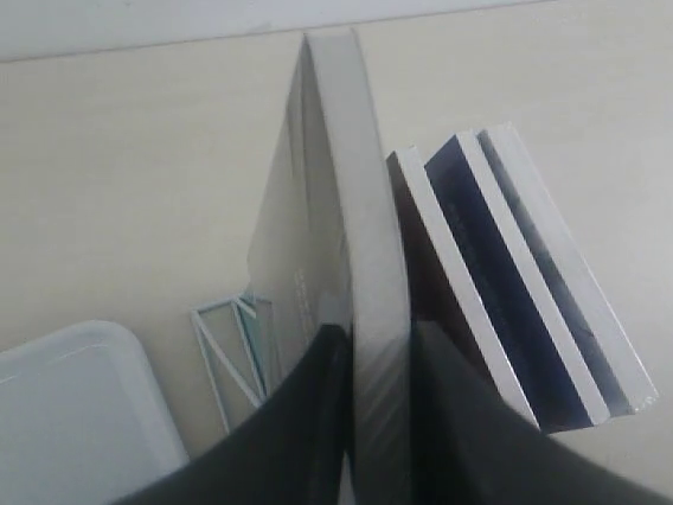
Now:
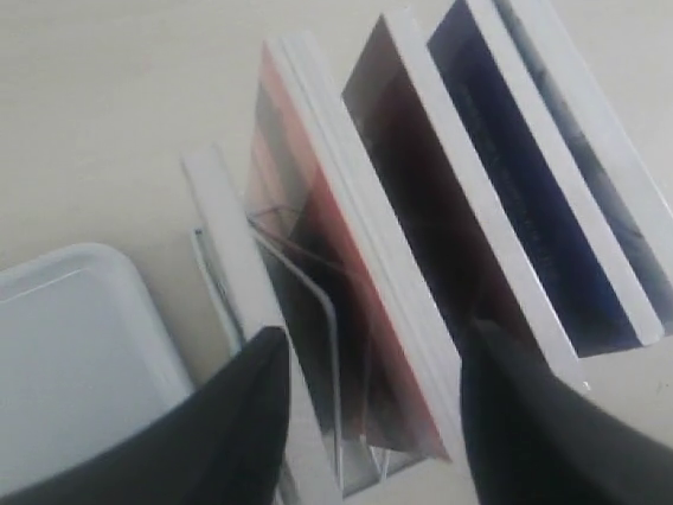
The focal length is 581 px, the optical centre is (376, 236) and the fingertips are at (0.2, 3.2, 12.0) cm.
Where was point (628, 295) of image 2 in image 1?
[582, 384]
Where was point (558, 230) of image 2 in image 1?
[526, 325]
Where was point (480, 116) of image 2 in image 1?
[465, 231]
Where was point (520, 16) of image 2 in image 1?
[499, 153]
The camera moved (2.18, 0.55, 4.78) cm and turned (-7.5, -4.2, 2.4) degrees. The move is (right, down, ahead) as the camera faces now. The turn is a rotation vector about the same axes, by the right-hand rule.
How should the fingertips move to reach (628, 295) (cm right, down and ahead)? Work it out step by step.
Same point in image 1: (582, 384)
Lens distortion: small
Corrected for the turn = (582, 384) rotated by (7.5, 4.2, -2.4) degrees = (630, 299)
Parallax in y = 299 - 295 = 4 px, too small to triangulate
Depth ≈ 19.5 cm
Right of the camera = (x - centre x) × depth / focal length = (628 - 376) × 19.5 / 581 = 8.5 cm
Down from the camera = (y - centre y) × depth / focal length = (295 - 236) × 19.5 / 581 = 2.0 cm
From the fingertips = (right, down, depth) - fingertips = (8.5, 2.0, 19.5) - (0.2, 3.2, 12.0) = (8.3, -1.2, 7.5) cm
Between the fingers? no
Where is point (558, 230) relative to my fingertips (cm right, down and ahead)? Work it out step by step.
Same point in image 1: (526, 325)
Lens distortion: small
Corrected for the turn = (526, 325) rotated by (7.5, 4.2, -2.4) degrees = (573, 242)
Parallax in x = 573 - 558 = 15 px
Pixels from centre = 573 - 376 = 197 px
Depth = (focal length × move right - pixels from centre × move ahead) / parallax = (581 × 2.18 - 197 × 4.78) / 15 = (1266.58 - 941.66) / 15 = 324.92 / 15 = 21.7 cm
Right of the camera = (x - centre x) × depth / focal length = (558 - 376) × 21.7 / 581 = 6.8 cm
Down from the camera = (y - centre y) × depth / focal length = (230 - 236) × 21.7 / 581 = -0.2 cm
From the fingertips = (right, down, depth) - fingertips = (6.8, -0.2, 21.7) - (0.2, 3.2, 12.0) = (6.6, -3.4, 9.7) cm
Between the fingers? no
